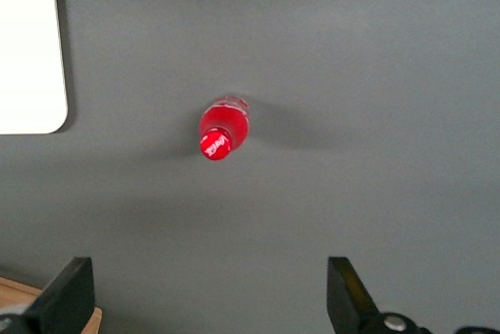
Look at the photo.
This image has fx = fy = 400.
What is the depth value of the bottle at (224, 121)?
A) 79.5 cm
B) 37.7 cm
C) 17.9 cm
B
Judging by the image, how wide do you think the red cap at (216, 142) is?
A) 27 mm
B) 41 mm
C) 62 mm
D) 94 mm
A
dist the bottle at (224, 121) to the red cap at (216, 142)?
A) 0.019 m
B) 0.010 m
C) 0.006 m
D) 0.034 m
D
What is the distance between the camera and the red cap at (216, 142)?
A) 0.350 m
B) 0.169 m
A
